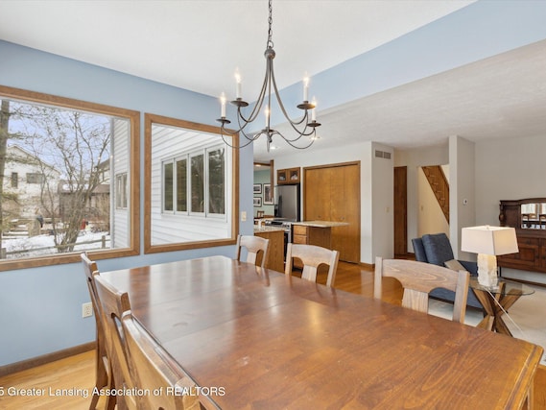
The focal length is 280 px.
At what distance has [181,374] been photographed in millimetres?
844

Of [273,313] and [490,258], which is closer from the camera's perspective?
[273,313]

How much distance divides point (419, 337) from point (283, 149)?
226 inches

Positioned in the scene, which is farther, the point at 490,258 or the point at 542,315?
the point at 542,315

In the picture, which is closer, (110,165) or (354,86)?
(354,86)

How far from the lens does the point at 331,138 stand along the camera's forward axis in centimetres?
526

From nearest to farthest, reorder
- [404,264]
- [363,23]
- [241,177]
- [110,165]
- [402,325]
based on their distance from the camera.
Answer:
1. [402,325]
2. [404,264]
3. [363,23]
4. [110,165]
5. [241,177]

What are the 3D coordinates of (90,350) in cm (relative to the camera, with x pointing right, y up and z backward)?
(-157, -126, -253)

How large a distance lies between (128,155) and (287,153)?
460cm

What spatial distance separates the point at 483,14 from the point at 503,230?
1.66 m

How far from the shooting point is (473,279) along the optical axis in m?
2.66

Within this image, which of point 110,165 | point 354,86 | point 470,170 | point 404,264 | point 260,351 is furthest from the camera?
point 470,170

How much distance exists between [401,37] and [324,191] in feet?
14.9

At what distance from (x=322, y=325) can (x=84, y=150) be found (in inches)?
106

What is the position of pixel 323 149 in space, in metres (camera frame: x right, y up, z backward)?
(1.15, 1.24, -6.32)

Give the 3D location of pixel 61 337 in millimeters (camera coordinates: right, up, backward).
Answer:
(-1728, -1087, -2412)

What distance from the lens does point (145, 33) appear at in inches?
81.1

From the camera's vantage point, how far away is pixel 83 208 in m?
2.70

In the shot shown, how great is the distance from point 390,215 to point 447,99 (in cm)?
315

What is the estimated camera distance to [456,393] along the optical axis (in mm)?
725

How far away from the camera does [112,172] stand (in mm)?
2852

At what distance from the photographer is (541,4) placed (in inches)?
55.0

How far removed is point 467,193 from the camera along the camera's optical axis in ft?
17.2
